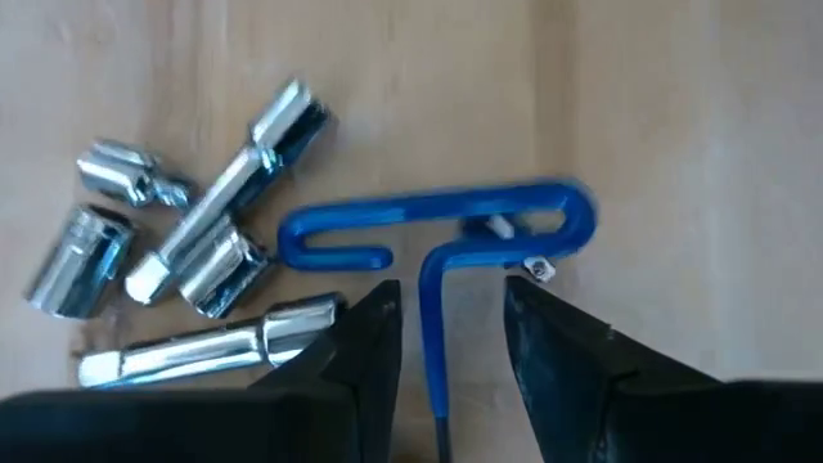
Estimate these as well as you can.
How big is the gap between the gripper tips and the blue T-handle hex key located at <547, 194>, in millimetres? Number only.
36
